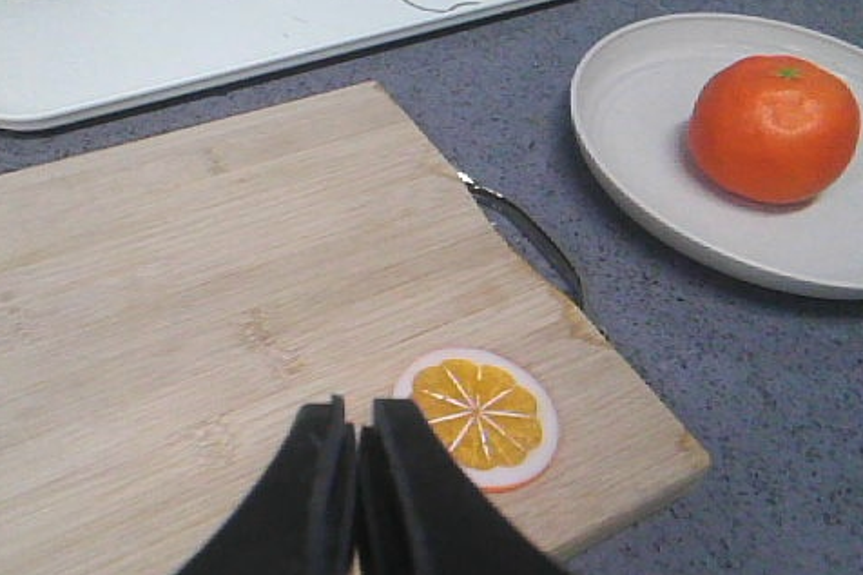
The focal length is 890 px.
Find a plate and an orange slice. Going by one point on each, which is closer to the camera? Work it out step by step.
Plate: at (856, 243), depth ≈ 40.9 cm
Orange slice: at (490, 412), depth ≈ 30.5 cm
Comparison: 30.5 < 40.9
Closer to the camera: orange slice
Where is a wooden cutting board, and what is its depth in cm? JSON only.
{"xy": [42, 367], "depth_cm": 31.0}
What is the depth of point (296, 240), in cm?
36.2
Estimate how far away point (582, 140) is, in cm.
40.8
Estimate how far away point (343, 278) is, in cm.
34.9
